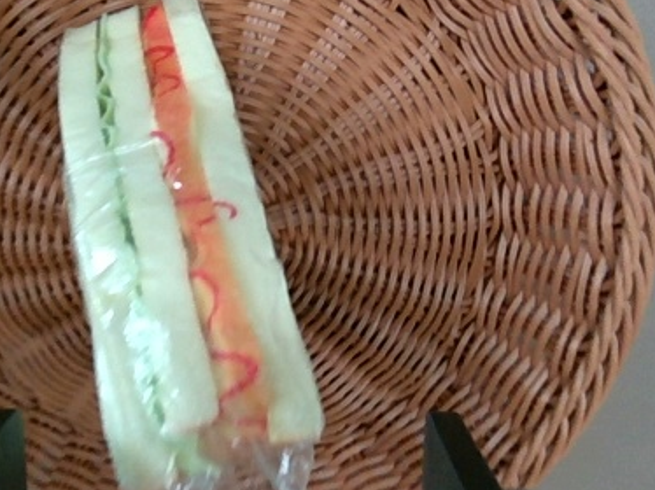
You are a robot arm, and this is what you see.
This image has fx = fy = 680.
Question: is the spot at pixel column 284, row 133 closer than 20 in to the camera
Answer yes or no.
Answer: yes

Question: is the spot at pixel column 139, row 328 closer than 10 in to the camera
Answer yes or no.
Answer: yes

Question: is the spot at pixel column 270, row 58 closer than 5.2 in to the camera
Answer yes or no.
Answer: no

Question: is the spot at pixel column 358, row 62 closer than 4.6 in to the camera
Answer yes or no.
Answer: no

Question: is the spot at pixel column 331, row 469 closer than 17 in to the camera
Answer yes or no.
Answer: yes

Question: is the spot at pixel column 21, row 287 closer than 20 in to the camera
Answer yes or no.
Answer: yes

